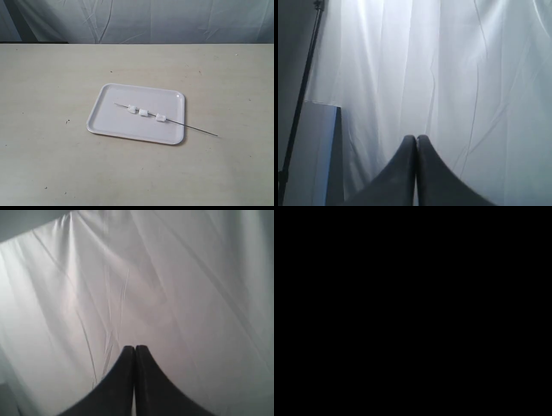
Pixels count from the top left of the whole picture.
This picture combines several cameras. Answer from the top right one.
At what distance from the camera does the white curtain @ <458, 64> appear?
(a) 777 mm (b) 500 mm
(a) 777 mm
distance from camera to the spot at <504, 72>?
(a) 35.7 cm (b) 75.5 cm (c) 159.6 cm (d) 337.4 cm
(b) 75.5 cm
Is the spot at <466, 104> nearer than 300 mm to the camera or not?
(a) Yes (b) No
(b) No
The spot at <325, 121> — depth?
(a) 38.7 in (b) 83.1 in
(a) 38.7 in
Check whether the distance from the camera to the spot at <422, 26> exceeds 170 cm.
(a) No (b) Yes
(a) No
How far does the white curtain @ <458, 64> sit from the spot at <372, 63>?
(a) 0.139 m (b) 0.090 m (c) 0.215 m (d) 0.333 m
(d) 0.333 m
